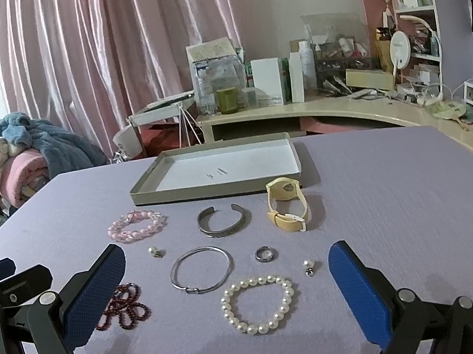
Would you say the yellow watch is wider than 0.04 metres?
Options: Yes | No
Yes
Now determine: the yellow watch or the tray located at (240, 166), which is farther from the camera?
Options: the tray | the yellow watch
the tray
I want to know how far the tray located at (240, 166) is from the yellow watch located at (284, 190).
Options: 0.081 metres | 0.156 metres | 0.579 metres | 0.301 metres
0.156 metres
